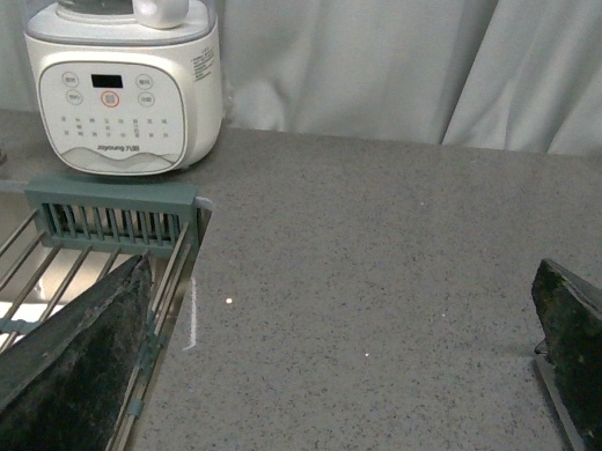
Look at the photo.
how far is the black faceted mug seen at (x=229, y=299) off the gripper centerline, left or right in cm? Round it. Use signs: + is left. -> not visible
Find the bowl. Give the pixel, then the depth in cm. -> not found
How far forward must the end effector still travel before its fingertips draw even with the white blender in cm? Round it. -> 37
